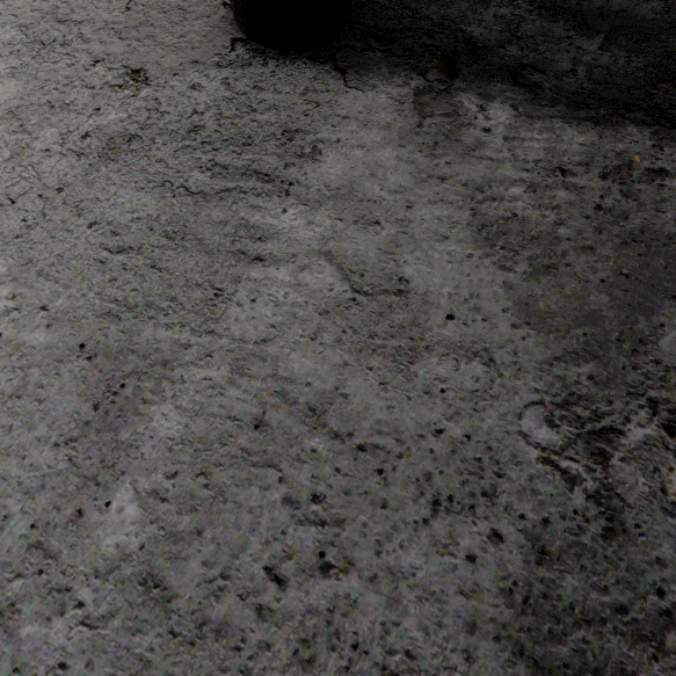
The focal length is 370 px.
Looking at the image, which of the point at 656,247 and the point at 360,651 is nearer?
the point at 360,651

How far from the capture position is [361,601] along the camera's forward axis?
106 centimetres

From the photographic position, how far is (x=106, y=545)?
1131 mm

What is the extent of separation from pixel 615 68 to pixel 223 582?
2.62 metres

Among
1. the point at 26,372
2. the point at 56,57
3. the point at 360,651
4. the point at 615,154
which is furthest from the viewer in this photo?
the point at 56,57

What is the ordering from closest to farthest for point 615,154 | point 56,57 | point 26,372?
point 26,372 → point 615,154 → point 56,57

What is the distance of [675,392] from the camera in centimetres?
121

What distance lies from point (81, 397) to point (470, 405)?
4.24 feet

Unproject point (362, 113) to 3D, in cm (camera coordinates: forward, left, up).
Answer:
(163, -11, 101)

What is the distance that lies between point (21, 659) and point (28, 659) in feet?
0.06

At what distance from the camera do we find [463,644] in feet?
3.36

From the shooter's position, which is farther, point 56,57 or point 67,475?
point 56,57

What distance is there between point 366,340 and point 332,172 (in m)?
0.75

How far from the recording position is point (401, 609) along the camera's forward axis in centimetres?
105

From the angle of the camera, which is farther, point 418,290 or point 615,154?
point 615,154

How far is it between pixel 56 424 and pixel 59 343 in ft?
0.93

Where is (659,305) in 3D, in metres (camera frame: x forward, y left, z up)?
(1.30, -1.16, 0.12)

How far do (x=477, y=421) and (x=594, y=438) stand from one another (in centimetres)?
37

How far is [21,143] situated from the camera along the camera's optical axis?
163cm

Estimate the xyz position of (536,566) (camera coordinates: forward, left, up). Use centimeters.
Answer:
(107, -57, -66)

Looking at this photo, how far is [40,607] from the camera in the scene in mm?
1091

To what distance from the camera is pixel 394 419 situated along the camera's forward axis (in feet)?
3.98

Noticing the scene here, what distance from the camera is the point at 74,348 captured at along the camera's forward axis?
1.33m
